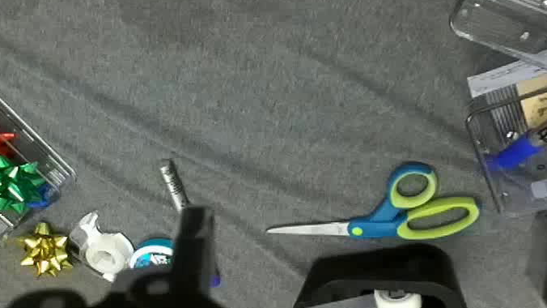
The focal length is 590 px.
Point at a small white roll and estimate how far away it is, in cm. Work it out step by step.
Pixel: (397, 303)
Edge pixels: (376, 304), (421, 306)
Span in the image = sqrt((421 - 376)**2 + (306 - 304)**2) = 45 px
Real span ~ 4.1 cm
Depth = focal length * real span / span in the image = 590 * 4.1 / 45 = 53.8 cm
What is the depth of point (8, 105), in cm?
60.0
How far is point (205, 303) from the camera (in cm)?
11.0
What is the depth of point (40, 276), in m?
0.744
